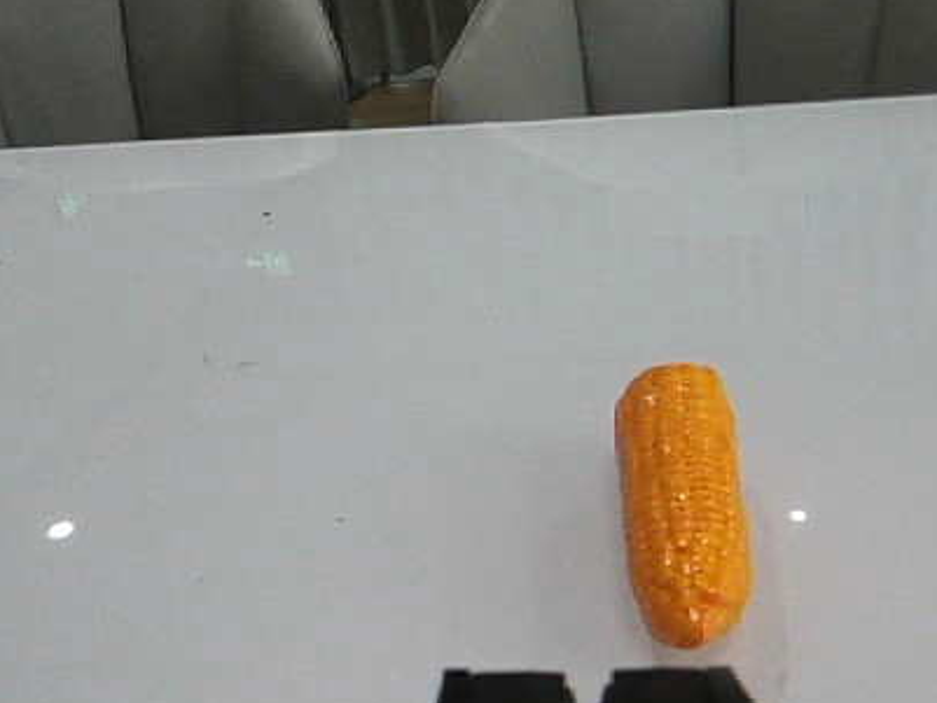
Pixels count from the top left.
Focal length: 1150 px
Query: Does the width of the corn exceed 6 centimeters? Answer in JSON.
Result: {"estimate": false}
